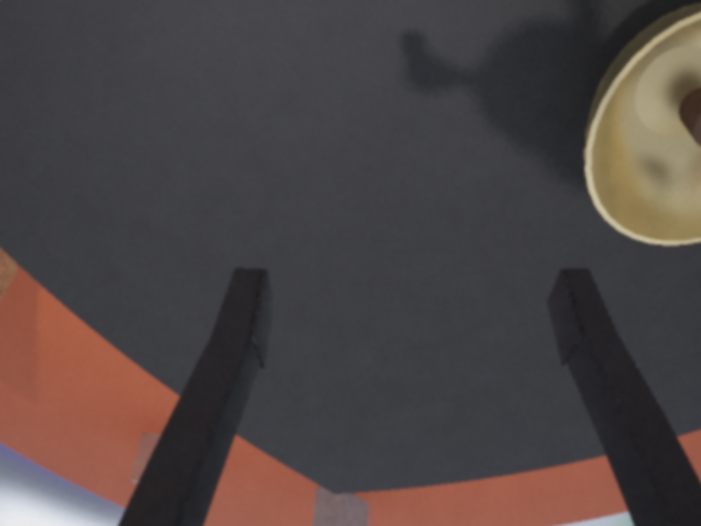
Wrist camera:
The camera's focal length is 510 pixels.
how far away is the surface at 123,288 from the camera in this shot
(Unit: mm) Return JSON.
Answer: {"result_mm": 455}
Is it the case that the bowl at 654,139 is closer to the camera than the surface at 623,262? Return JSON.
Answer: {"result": true}
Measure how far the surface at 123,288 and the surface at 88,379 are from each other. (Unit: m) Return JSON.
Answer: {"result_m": 1.947}
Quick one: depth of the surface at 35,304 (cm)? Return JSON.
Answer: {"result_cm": 164.4}
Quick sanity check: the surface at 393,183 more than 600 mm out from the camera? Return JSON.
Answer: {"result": false}
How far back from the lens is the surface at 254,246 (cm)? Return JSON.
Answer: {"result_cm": 39.4}
